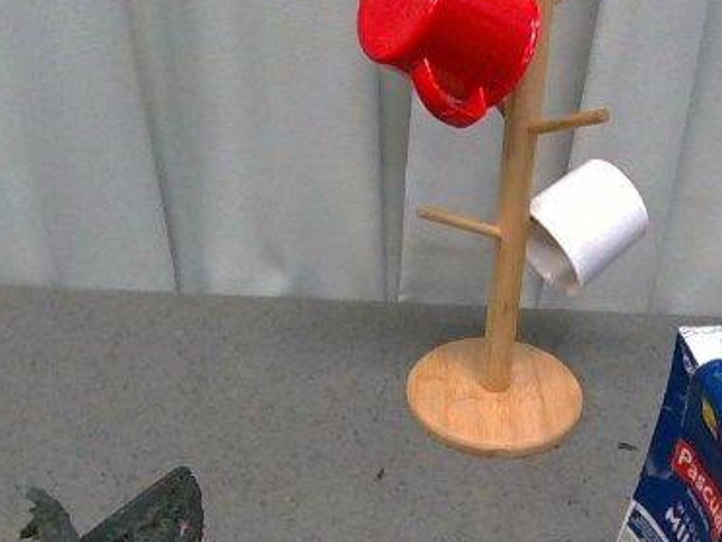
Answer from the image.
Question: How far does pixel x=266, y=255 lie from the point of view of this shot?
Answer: 68.9 centimetres

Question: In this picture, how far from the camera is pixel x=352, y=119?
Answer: 62.2 centimetres

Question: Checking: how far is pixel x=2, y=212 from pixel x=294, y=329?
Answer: 26.3 centimetres

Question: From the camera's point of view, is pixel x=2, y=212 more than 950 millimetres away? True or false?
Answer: false

